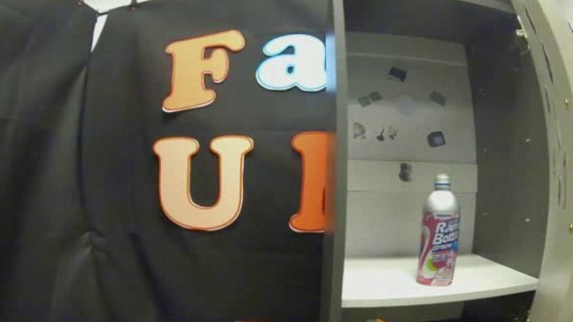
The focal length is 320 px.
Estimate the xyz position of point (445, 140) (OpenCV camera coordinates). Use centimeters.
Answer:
(36.9, -5.9, 66.0)

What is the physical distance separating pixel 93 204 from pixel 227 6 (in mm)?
875

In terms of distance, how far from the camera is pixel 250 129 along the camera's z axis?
0.864 meters

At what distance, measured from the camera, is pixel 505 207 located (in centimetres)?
50.3

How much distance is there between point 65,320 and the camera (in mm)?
661

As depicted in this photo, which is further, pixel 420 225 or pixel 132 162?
pixel 132 162

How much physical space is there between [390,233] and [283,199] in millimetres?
304

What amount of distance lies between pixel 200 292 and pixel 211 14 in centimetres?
102.3

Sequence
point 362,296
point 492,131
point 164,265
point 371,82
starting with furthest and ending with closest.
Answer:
point 164,265 > point 371,82 > point 492,131 > point 362,296

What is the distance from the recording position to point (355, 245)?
0.655 meters

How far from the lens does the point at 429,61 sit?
688mm

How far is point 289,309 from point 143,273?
483 mm

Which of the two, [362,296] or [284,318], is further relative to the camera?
[284,318]

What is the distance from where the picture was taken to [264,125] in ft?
2.826

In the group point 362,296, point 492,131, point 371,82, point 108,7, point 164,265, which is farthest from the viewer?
point 108,7

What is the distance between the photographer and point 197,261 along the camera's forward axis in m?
0.829

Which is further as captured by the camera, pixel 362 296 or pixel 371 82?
pixel 371 82

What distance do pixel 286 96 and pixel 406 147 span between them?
0.379 meters

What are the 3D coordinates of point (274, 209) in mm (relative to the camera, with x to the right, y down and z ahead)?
(-31, 146, 822)

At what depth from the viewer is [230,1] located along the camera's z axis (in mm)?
953

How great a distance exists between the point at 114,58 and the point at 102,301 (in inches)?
37.19

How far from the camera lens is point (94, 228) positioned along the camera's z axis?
85.5cm

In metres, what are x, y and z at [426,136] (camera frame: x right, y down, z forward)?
(0.320, -0.070, 0.667)
